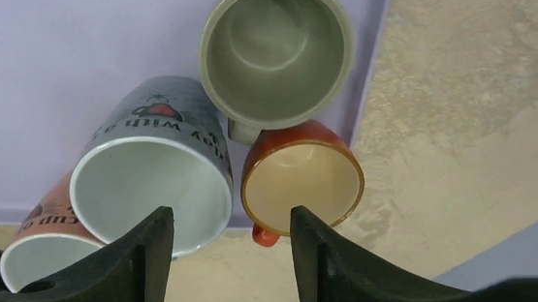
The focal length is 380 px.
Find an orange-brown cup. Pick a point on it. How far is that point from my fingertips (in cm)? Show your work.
Where the fingertips would meet: pixel (231, 211), depth ≈ 15.0 cm
Orange-brown cup: pixel (301, 165), depth ≈ 23.6 cm
Forward = object depth - fingertip depth = 23.6 - 15.0 = 8.6 cm
Right of the fingertips ≈ 4.3 cm
Down from the fingertips ≈ -1.9 cm
Straight-line distance = √(forward² + right² + down²) = √(8.6² + 4.3² + (-1.9)²) = 9.8 cm
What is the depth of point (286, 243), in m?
0.309
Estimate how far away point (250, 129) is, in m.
0.188
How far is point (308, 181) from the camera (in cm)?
22.8
